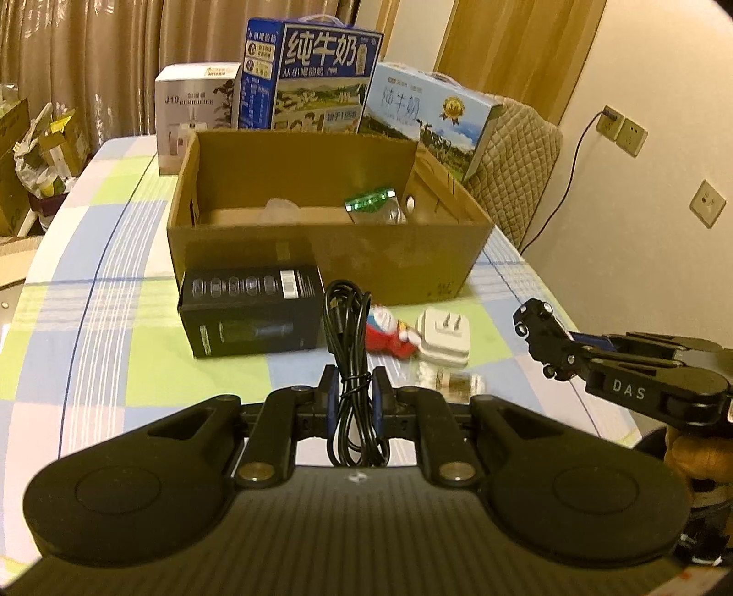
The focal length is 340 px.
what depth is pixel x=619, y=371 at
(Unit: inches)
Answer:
~5.4 inches
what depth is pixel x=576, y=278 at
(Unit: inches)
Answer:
~35.9 inches
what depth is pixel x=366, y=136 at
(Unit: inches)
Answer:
~17.9 inches
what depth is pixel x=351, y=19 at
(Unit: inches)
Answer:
~44.6 inches
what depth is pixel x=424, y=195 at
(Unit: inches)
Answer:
~19.1 inches
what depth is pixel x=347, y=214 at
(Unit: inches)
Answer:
~20.9 inches
